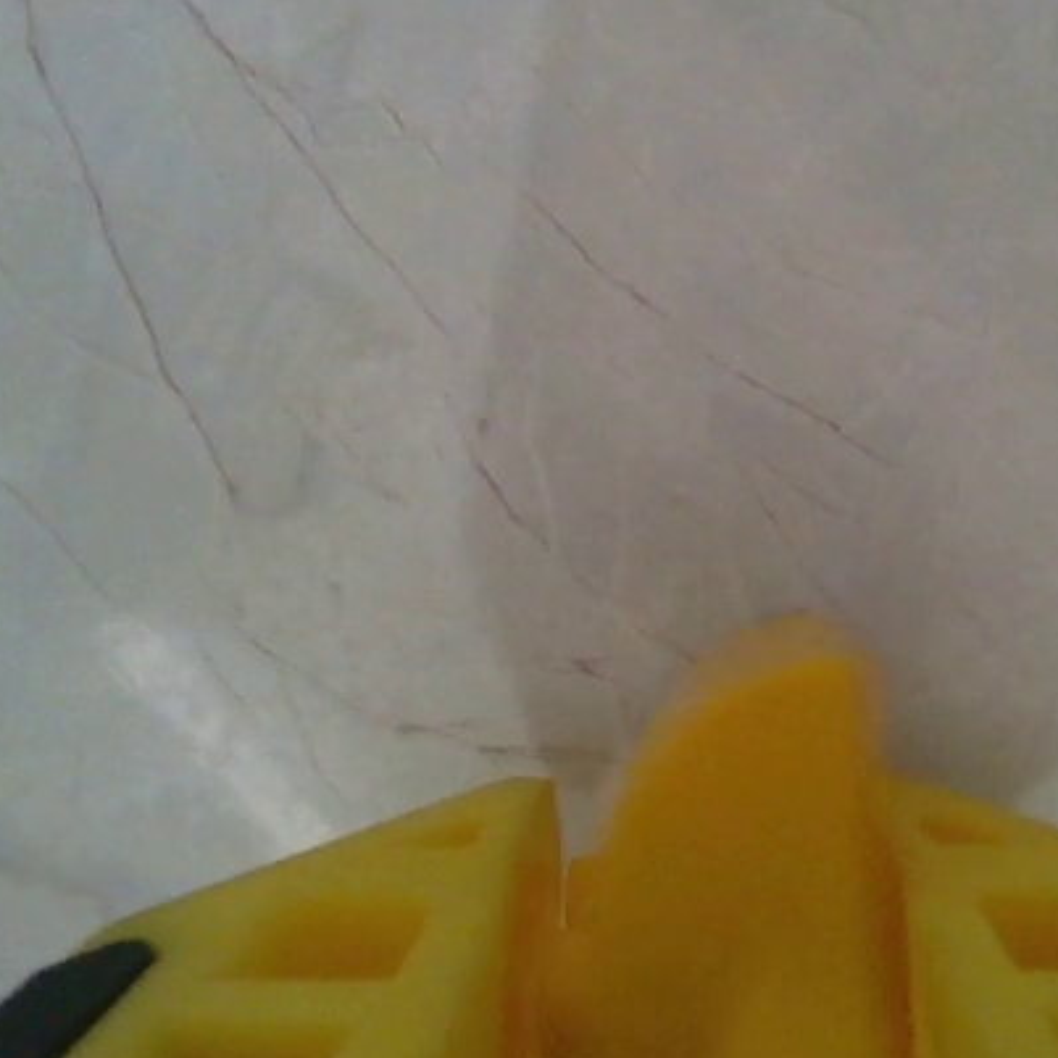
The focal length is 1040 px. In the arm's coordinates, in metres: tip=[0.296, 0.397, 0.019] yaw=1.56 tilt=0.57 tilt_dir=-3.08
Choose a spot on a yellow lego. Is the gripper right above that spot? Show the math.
Yellow lego: pixel (788, 906)
Spot straight below the gripper: (701, 833)
Gap right in the picture ≈ 0.007 m
Gap up in the picture ≈ 0.001 m
Picture right, in the arm's axes = (cos(yaw), sin(yaw)) = (cos(1.56), sin(1.56)) = (0.011, 1.000)
Picture up, in the arm's axes = (-sin(yaw), cos(yaw)) = (-1.000, 0.011)
Move = gap right · picture right + gap up · picture up = 0.007 · (0.011, 1.000) + 0.001 · (-1.000, 0.011) = (-0.001, 0.007) m
Target = tip + move = (0.296, 0.397) + (-0.001, 0.007) = (0.295, 0.404) m
Length of the move = √((-0.001)² + 0.007²) = 0.007 m
Lined up (within 0.02 m)? 0.007 < 0.02, so yes
